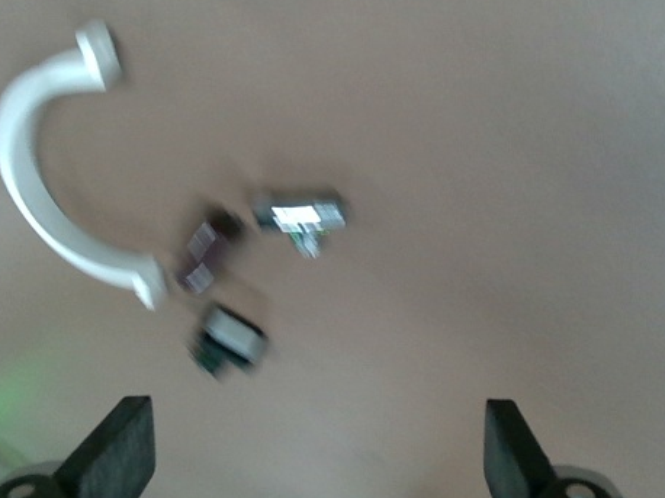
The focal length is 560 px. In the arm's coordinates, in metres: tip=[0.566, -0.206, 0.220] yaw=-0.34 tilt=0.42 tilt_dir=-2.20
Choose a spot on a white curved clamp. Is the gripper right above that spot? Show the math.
White curved clamp: pixel (86, 68)
Going straight down, the gripper lands at: (380, 148)
Error right in the picture ≈ -0.177 m
Error up in the picture ≈ 0.054 m
Picture right, in the arm's axes = (cos(yaw), sin(yaw)) = (cos(-0.34), sin(-0.34)) = (0.943, -0.333)
Picture up, in the arm's axes = (-sin(yaw), cos(yaw)) = (0.333, 0.943)
Move = error right × picture right + error up × picture up = -0.177 × (0.943, -0.333) + 0.054 × (0.333, 0.943) = (-0.149, 0.110) m
Goal = tip + move = (0.566, -0.206) + (-0.149, 0.110) = (0.417, -0.096) m
Distance to move = √((-0.149)² + 0.110²) = 0.185 m
Lined up (within 0.02 m)? 0.185 ≥ 0.02, so no
